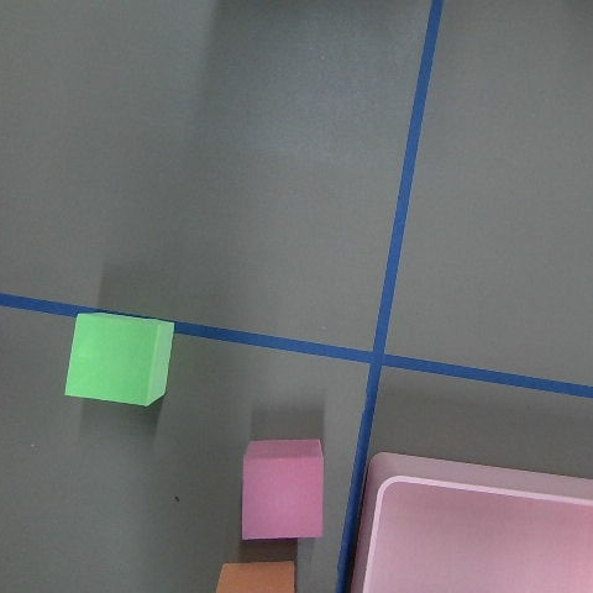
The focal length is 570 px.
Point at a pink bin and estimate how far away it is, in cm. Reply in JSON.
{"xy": [446, 525], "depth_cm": 48.9}
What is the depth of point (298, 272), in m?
0.486
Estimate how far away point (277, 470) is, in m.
0.422
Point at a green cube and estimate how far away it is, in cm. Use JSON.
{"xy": [120, 357], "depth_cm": 41.6}
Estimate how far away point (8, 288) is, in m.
0.471
